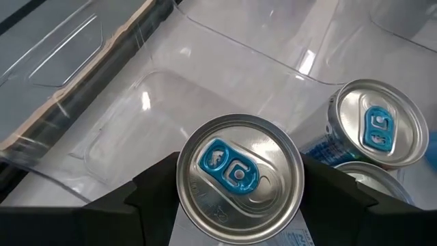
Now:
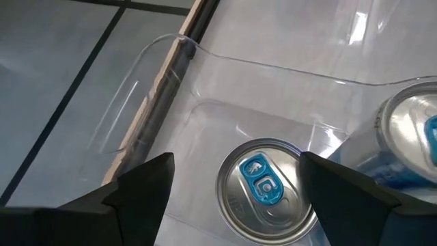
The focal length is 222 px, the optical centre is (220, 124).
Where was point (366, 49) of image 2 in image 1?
[318, 65]
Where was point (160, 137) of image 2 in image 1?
[105, 94]
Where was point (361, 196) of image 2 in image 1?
on the gripper
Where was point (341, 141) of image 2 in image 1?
hidden
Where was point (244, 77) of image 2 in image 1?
[209, 58]
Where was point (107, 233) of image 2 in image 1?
on the gripper
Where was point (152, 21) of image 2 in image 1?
out of view
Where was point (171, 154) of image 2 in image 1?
on the gripper
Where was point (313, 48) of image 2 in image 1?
[276, 50]
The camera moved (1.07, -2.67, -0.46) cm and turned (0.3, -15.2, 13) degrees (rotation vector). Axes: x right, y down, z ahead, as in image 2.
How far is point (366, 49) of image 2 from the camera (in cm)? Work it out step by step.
Same point in image 1: (318, 65)
Lens distortion: small
Corrected for the turn = (318, 65) rotated by (-0.3, 15.2, -13) degrees = (379, 25)
Shift in y = 25 - 49 = -24 px
Pixels from centre = 25 - 124 = -99 px
Depth = (focal length · move down - pixels from centre · move ahead) / shift = (222 · (-2.67) - (-99) · (-0.46)) / (-24) = (-592.74 - 45.54) / (-24) = -638.28 / (-24) = 26.6 cm
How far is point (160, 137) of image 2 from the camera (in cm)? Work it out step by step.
Same point in image 1: (105, 94)
Lens distortion: small
Corrected for the turn = (105, 94) rotated by (-0.3, 15.2, -13) degrees = (168, 116)
Shift in y = 116 - 137 = -21 px
Pixels from centre = 116 - 124 = -8 px
Depth = (focal length · move down - pixels from centre · move ahead) / shift = (222 · (-2.67) - (-8) · (-0.46)) / (-21) = (-592.74 - 3.68) / (-21) = -596.42 / (-21) = 28.4 cm
